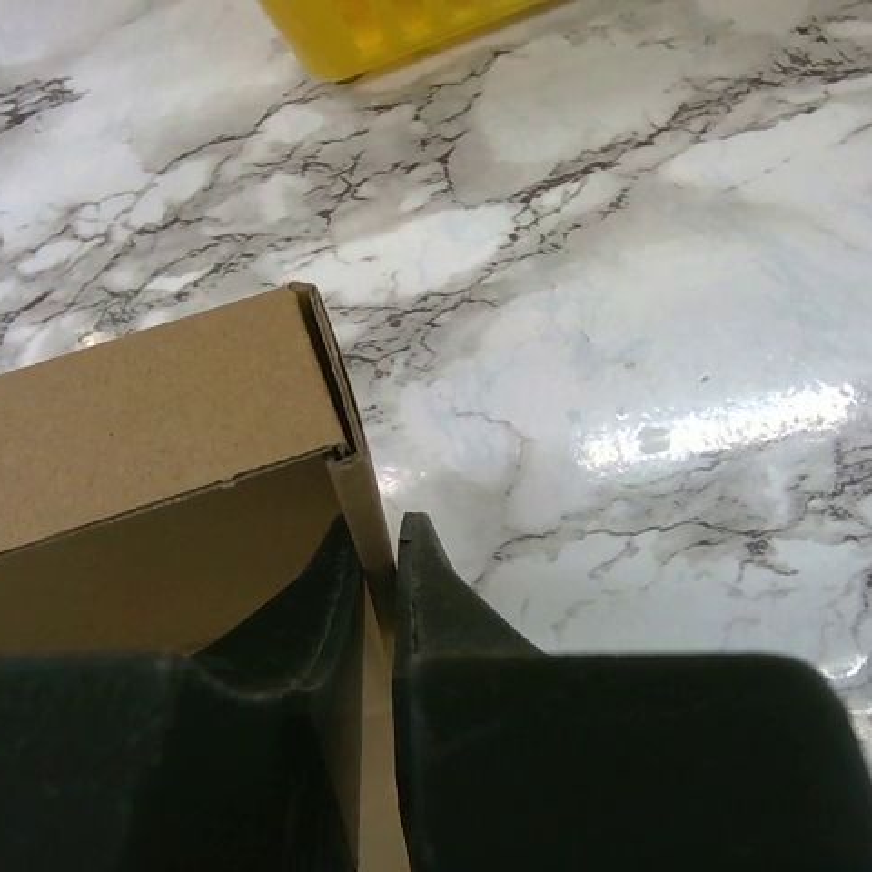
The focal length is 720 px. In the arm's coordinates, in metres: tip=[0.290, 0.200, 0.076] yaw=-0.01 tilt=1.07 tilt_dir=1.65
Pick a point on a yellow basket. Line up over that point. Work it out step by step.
Yellow basket: pixel (342, 37)
Spot straight below the gripper: (433, 546)
Gap right in the image: about -0.018 m
Gap up in the image: about 0.145 m
Image right, in the arm's axes = (cos(yaw), sin(yaw)) = (cos(-0.01), sin(-0.01)) = (1.000, -0.010)
Image up, in the arm's axes = (-sin(yaw), cos(yaw)) = (0.010, 1.000)
Move = gap right * image right + gap up * image up = -0.018 * (1.000, -0.010) + 0.145 * (0.010, 1.000) = (-0.017, 0.145) m
Goal = tip + move = (0.290, 0.200) + (-0.017, 0.145) = (0.273, 0.345) m
Length of the move = sqrt((-0.017)^2 + 0.145^2) = 0.146 m
Lined up already (within 0.02 m)? 0.146 >= 0.02, so no
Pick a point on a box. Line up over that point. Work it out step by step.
Box: pixel (62, 504)
Spot straight below the gripper: (433, 546)
Gap right in the image: about -0.030 m
Gap up in the image: about 0.001 m
Image right, in the arm's axes = (cos(yaw), sin(yaw)) = (cos(-0.01), sin(-0.01)) = (1.000, -0.010)
Image up, in the arm's axes = (-sin(yaw), cos(yaw)) = (0.010, 1.000)
Move = gap right * image right + gap up * image up = -0.030 * (1.000, -0.010) + 0.001 * (0.010, 1.000) = (-0.030, 0.001) m
Goal = tip + move = (0.290, 0.200) + (-0.030, 0.001) = (0.260, 0.201) m
Length of the move = sqrt((-0.030)^2 + 0.001^2) = 0.030 m
Lined up already (within 0.02 m)? 0.030 >= 0.02, so no
